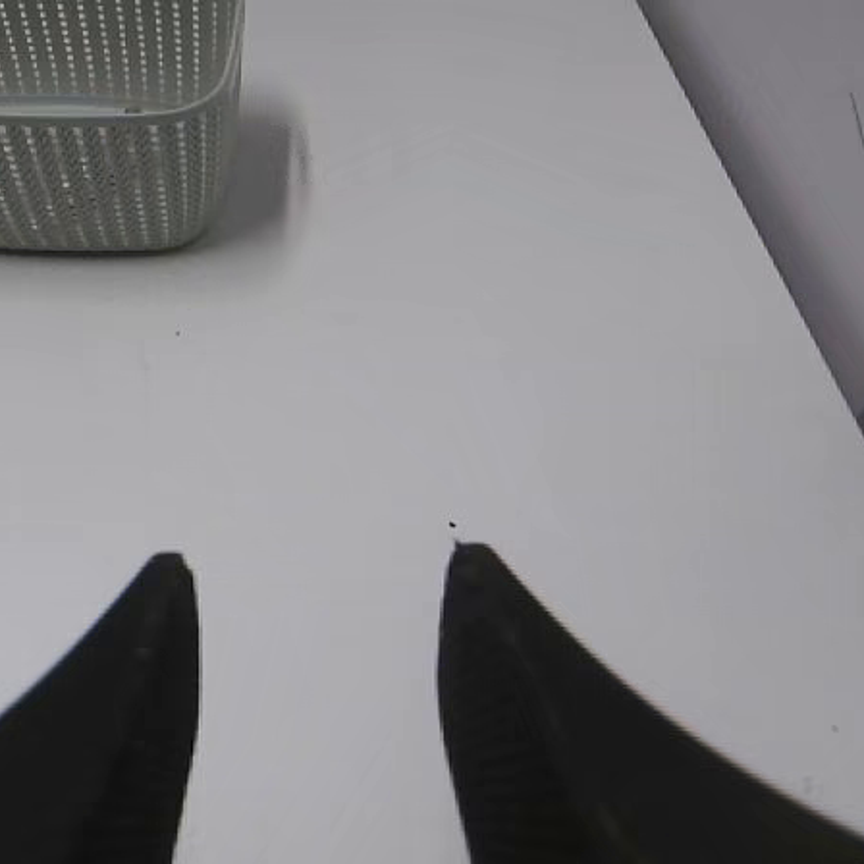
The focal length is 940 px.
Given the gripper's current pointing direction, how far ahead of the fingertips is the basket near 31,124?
330 millimeters
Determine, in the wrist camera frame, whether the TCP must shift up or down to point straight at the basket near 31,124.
Up
